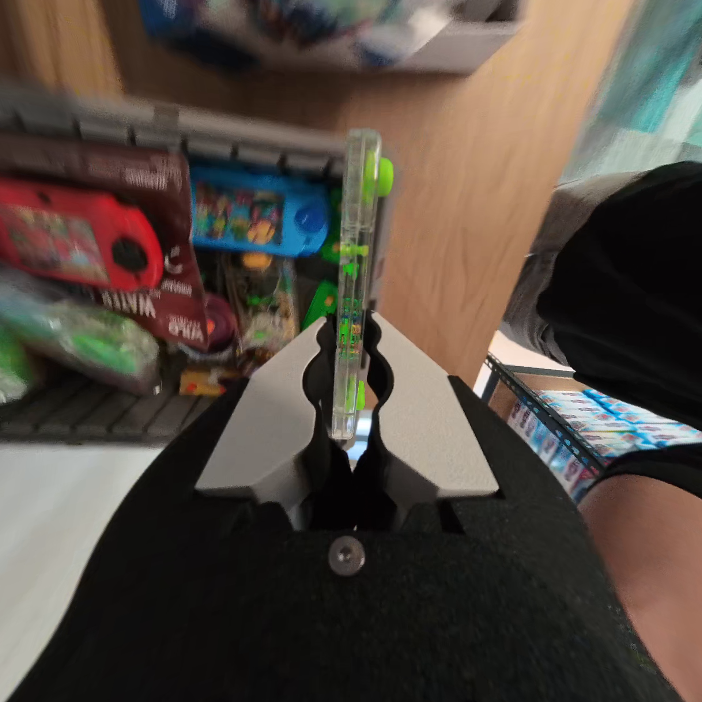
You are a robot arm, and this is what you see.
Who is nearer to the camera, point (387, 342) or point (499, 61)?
Point (387, 342)

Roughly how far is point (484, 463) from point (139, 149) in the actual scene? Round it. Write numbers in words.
Twenty-six centimetres

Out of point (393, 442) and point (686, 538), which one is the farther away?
Point (686, 538)

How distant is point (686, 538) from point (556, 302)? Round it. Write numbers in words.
Forty-six centimetres

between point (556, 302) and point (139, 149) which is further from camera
Point (556, 302)

